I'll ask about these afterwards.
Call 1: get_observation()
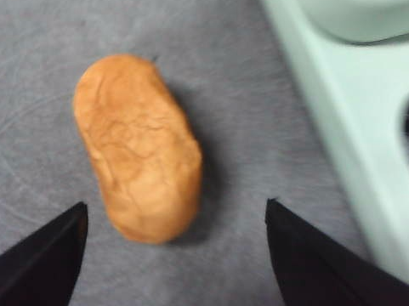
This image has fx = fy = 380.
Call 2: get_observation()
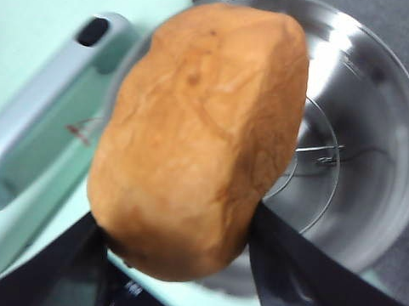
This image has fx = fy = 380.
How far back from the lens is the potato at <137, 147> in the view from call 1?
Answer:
roughly 16.6cm
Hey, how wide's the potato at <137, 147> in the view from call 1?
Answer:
roughly 4.6cm
